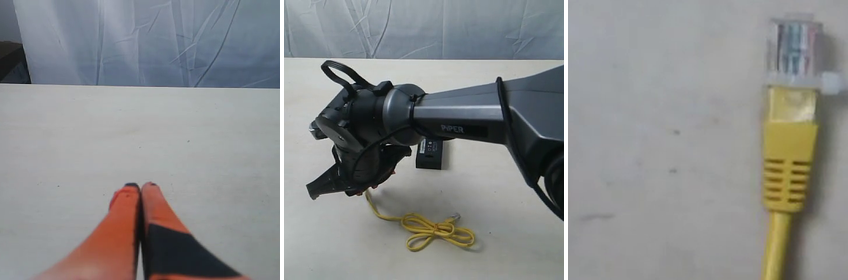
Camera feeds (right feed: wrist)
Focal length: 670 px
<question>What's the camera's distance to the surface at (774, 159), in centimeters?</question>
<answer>13.6 centimeters.</answer>
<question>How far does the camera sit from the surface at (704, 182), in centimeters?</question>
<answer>Around 14.7 centimeters.</answer>
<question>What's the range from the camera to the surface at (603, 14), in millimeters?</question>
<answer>Depth: 148 millimeters.</answer>
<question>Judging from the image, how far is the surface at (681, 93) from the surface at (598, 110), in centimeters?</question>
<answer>About 1.8 centimeters, straight-line.</answer>
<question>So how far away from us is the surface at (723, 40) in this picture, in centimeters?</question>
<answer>I'd estimate 14.6 centimeters.</answer>
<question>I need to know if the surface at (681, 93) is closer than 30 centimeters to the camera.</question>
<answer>Yep.</answer>
